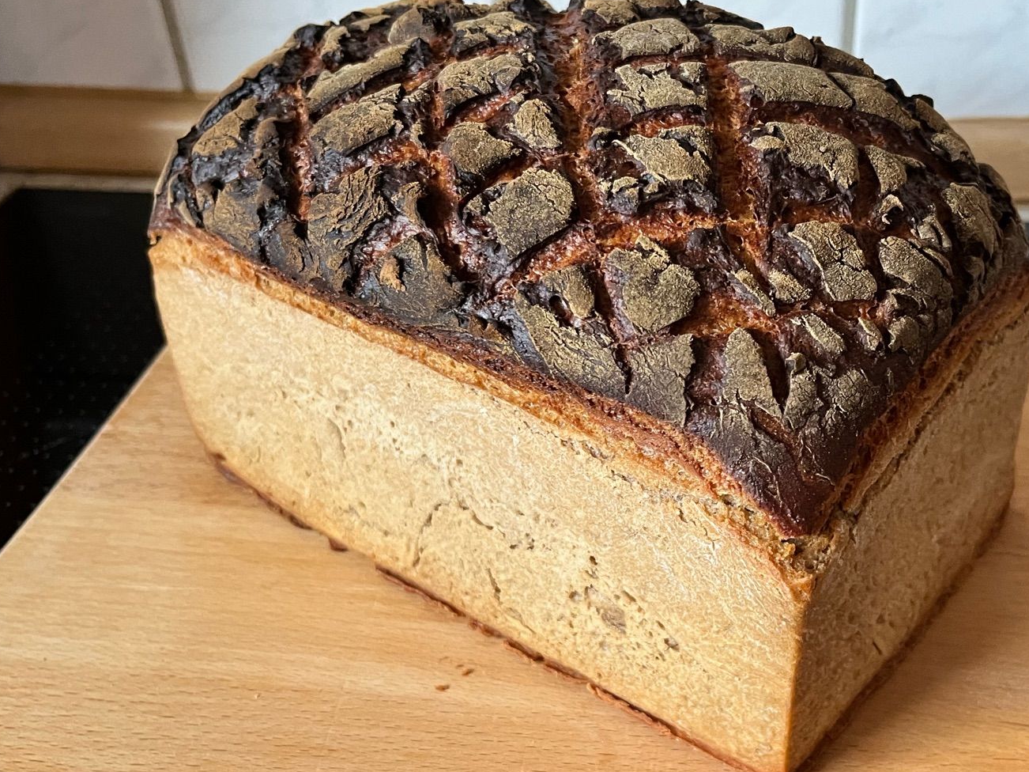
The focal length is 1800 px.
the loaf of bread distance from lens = 19.3 inches
